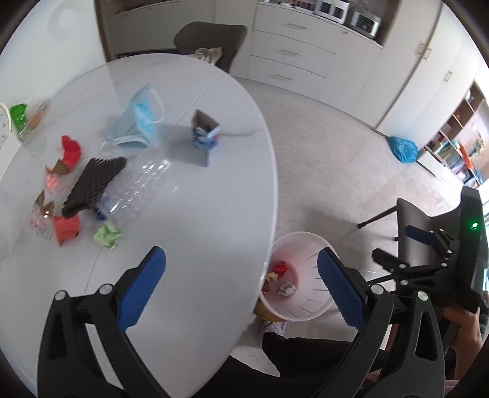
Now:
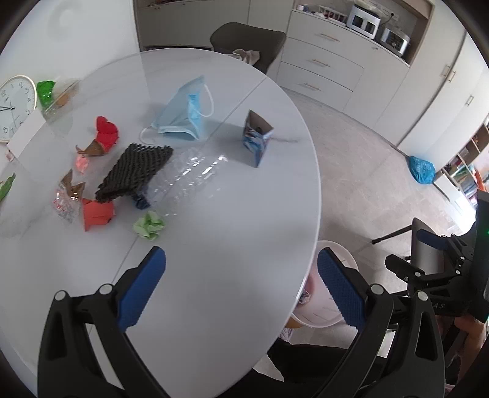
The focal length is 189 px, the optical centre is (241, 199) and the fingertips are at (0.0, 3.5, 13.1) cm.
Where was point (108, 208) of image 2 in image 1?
[75, 222]
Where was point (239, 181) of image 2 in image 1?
[188, 182]
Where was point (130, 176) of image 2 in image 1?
[86, 191]
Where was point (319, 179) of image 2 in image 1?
[275, 171]
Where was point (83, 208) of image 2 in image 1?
[55, 224]
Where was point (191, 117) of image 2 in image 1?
[142, 125]
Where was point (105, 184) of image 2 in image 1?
[68, 200]
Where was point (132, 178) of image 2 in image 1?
[87, 193]
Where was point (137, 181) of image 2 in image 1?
[91, 195]
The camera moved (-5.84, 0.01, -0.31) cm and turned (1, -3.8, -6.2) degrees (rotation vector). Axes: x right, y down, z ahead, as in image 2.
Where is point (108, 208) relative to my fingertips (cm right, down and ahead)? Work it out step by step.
Same point in image 1: (75, 222)
Lens distortion: too large to triangulate
Depth by eye ≈ 24.1 cm
Right of the camera ≈ -20.6 cm
Down from the camera ≈ 1.3 cm
From the fingertips = (right, down, depth) − fingertips = (-20.6, 1.3, 24.1) − (0.0, 3.5, 13.1) = (-20.6, -2.2, 11.0) cm
Would the fingertips close on that exact spot? no
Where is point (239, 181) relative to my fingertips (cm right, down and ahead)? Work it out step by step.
Same point in image 1: (188, 182)
Lens distortion: small
Without the rotation = (188, 182) rotated by (-1, 3.8, 6.2) degrees = (203, 181)
Disparity in x = 203 − 239 = -36 px
Pixels from centre = 203 − 241 = -38 px
Depth = (focal length × move right − pixels from centre × move ahead) ÷ disparity = (189 × (-5.84) − (-38) × (-0.31)) ÷ (-36) = (-1103.76 − 11.78) ÷ (-36) = -1115.54 ÷ (-36) = 31.0 cm
Right of the camera = (x − centre x) × depth ÷ focal length = (239 − 241) × 31.0 ÷ 189 = -0.3 cm
Down from the camera = (y − centre y) × depth ÷ focal length = (181 − 199) × 31.0 ÷ 189 = -3.0 cm
From the fingertips = (right, down, depth) − fingertips = (-0.3, -3.0, 31.0) − (0.0, 3.5, 13.1) = (-0.3, -6.5, 17.9) cm
Would the fingertips close on that exact spot? no
